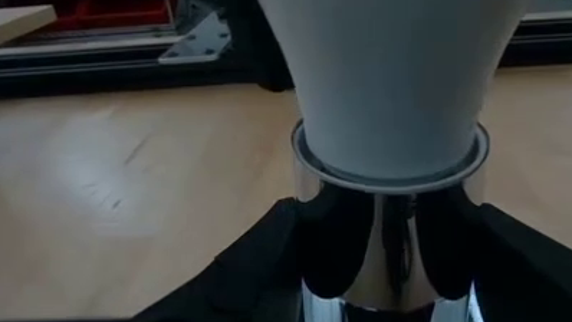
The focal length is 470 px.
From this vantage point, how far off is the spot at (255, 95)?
350 mm.
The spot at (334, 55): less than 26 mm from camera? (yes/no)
No.
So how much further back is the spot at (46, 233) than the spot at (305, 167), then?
145 mm.
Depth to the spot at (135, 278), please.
191 mm.
